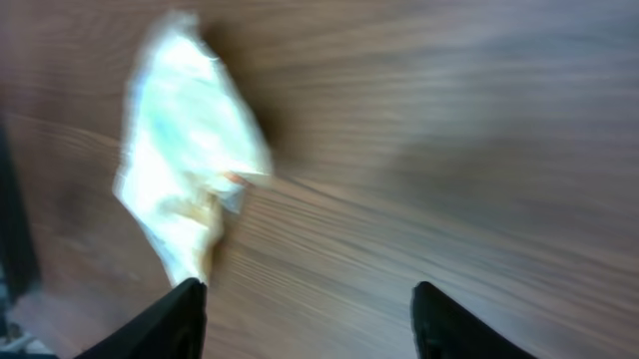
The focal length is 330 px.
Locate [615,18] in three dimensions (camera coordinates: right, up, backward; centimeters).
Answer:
(13.3, 7.1, -14.4)

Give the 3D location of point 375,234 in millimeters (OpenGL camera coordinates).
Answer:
(41, -39, -222)

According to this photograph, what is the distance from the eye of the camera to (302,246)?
255 millimetres

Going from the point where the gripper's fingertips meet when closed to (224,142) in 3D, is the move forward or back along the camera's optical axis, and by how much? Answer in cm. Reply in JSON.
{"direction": "forward", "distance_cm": 10.6}

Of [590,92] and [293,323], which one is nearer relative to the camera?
[590,92]

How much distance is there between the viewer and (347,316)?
249 millimetres

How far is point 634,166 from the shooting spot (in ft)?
0.496

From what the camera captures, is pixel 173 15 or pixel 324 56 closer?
pixel 324 56

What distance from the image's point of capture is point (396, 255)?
0.218 meters

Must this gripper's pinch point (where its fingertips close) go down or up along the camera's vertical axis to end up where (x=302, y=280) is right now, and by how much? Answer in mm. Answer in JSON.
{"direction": "down", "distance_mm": 48}

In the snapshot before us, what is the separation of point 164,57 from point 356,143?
0.451 feet

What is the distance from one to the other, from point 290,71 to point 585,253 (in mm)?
205

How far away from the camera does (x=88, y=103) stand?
0.354m

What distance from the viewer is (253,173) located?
203mm

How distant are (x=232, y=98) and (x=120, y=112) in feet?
0.652

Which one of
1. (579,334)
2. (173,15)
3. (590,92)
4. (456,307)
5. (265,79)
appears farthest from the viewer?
(173,15)

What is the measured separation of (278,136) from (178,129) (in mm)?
70

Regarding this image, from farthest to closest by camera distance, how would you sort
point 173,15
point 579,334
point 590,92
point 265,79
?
point 173,15, point 265,79, point 579,334, point 590,92

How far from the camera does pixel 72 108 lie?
37.2 cm

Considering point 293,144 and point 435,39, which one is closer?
point 435,39

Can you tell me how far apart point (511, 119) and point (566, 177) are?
4.0cm

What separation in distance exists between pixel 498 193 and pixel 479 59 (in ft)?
0.244

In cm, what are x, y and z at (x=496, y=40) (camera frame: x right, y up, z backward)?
(9.3, 7.1, -16.6)

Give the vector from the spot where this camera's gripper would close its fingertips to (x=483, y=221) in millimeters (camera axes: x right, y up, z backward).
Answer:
(98, 9, -93)

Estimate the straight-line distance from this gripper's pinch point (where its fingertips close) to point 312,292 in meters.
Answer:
0.175

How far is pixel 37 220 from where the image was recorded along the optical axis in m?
0.489

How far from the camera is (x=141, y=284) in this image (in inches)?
15.10
